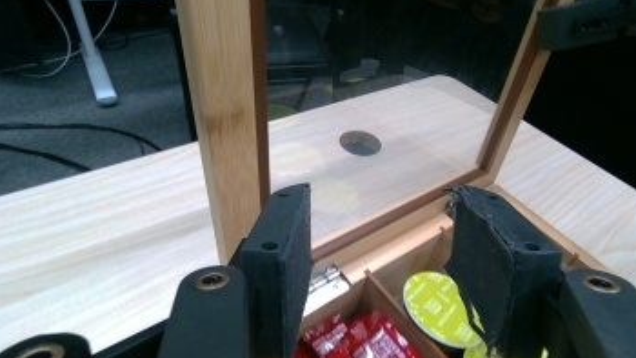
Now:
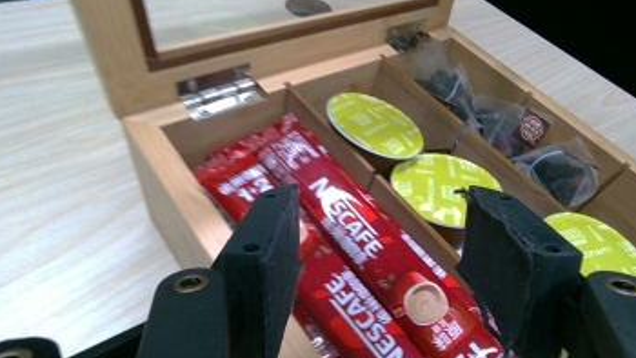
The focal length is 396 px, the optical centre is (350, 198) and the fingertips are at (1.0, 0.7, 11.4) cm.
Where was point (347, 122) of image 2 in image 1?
[423, 313]
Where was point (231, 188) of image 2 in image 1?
out of view
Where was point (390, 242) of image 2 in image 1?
out of view
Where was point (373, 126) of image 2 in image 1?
[444, 312]
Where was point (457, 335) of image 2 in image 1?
out of view
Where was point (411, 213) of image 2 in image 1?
out of view
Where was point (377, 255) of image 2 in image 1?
out of view
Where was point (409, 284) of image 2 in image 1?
out of view
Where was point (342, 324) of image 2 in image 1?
out of view
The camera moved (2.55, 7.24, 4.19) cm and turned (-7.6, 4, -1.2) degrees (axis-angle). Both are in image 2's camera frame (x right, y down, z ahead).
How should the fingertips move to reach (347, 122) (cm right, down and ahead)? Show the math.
In image 1: (423, 313)
Lens distortion: small
Corrected for the turn = (423, 313) rotated by (7.6, -4, 1.2) degrees = (391, 258)
Parallax in y = 258 - 122 = 136 px
Pixels from centre = 258 - 198 = 60 px
Depth = (focal length · move down - pixels from centre · move ahead) / parallax = (396 · 7.24 - 60 · 4.19) / 136 = (2867.04 - 251.4) / 136 = 2615.64 / 136 = 19.2 cm
Right of the camera = (x - centre x) · depth / focal length = (347 - 350) · 19.2 / 396 = -0.1 cm
Down from the camera = (y - centre y) · depth / focal length = (122 - 198) · 19.2 / 396 = -3.7 cm
Offset = (right, down, depth) - fingertips = (-0.1, -3.7, 19.2) - (1.0, 0.7, 11.4) = (-1.1, -4.4, 7.8) cm
Between the fingers? no
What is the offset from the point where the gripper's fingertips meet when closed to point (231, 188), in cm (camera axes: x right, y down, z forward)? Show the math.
In image 1: out of view, so can't triangulate
Estimated depth ≈ 15.7 cm
Right of the camera = (x - centre x) · depth / focal length = (231 - 350) · 15.7 / 396 = -4.7 cm
Down from the camera = (y - centre y) · depth / focal length = (188 - 198) · 15.7 / 396 = -0.4 cm
Offset = (right, down, depth) - fingertips = (-4.7, -0.4, 15.7) - (1.0, 0.7, 11.4) = (-5.7, -1.1, 4.3) cm
Between the fingers? no
